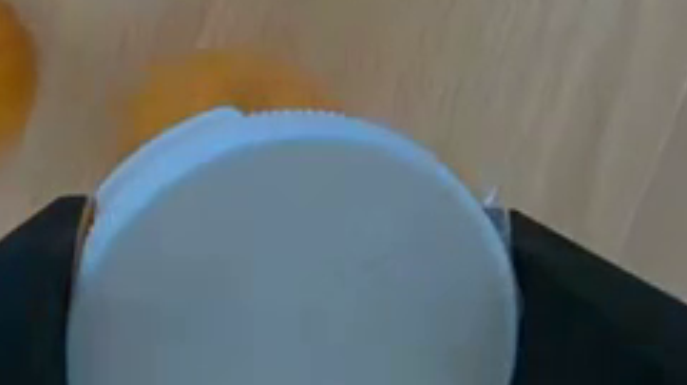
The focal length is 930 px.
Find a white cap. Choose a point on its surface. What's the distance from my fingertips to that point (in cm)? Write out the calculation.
Where the fingertips would meet: pixel (301, 253), depth ≈ 11.0 cm
White cap: pixel (295, 312), depth ≈ 8.3 cm
Forward = object depth - fingertip depth = 8.3 - 11.0 = -2.7 cm
Right of the fingertips ≈ -0.3 cm
Down from the fingertips ≈ 0.1 cm
Total distance = √(forward² + right² + down²) = √((-2.7)² + (-0.3)² + 0.1²) = 2.7 cm
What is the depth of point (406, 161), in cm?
8.3
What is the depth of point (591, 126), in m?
0.171
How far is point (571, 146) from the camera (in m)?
0.172
